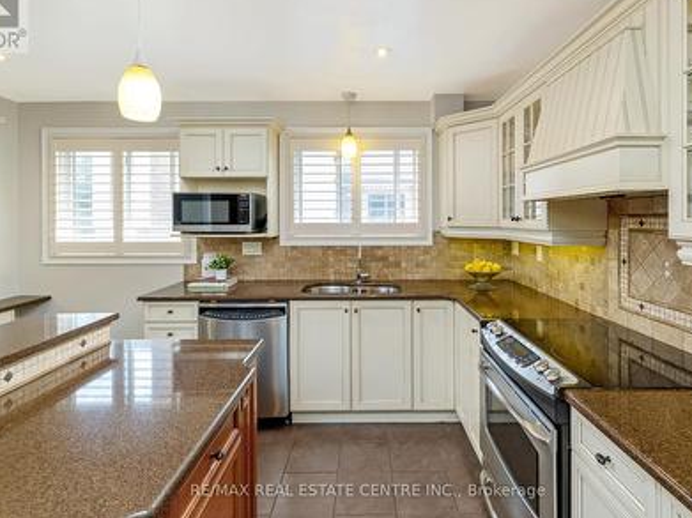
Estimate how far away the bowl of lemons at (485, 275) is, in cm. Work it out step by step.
Edge pixels: (464, 270), (503, 270)
Actual span ≈ 30.1 cm
Apparent span = 503 − 464 = 39 px
Focal length ≈ 430 px
Distance = focal length × actual span ÷ apparent span = 430 × 30.1 ÷ 39 = 331.9 cm
